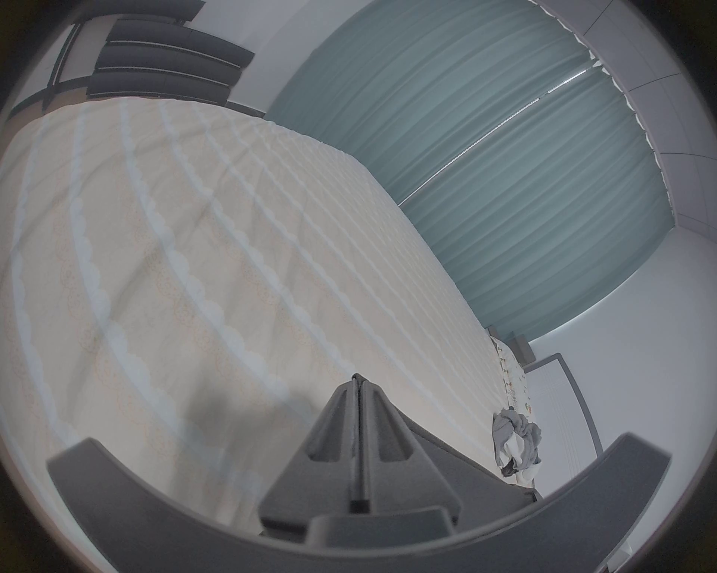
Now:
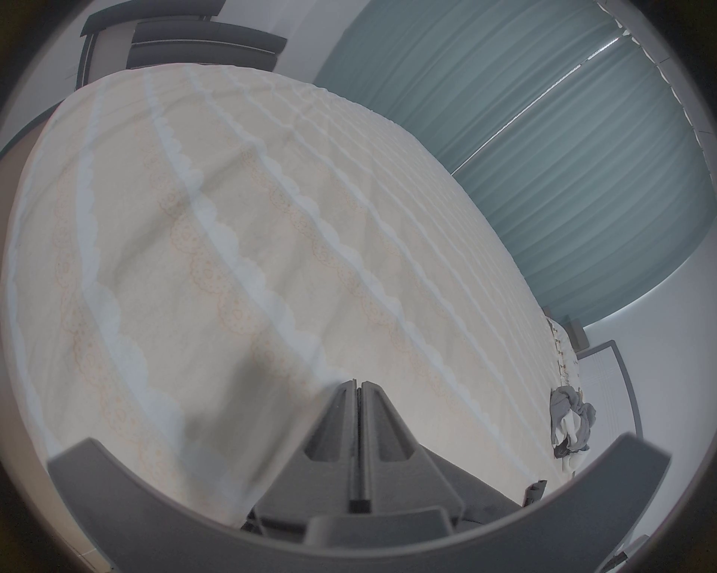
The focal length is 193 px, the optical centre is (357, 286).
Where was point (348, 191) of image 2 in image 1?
[262, 276]
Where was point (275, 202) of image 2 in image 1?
[180, 315]
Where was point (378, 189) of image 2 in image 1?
[301, 259]
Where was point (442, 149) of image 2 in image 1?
[393, 178]
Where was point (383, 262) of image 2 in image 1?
[293, 357]
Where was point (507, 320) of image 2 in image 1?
[442, 365]
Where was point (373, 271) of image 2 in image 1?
[280, 371]
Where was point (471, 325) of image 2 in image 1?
[394, 390]
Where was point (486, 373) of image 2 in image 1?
hidden
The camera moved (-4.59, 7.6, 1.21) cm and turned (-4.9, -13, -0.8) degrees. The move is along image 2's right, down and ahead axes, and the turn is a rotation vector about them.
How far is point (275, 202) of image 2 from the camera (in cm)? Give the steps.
Same point in image 1: (180, 315)
Lens distortion: too large to triangulate
Depth ≈ 13.9 cm
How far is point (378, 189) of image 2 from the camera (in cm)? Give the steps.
Same point in image 1: (301, 259)
Lens distortion: too large to triangulate
Depth ≈ 25.2 cm
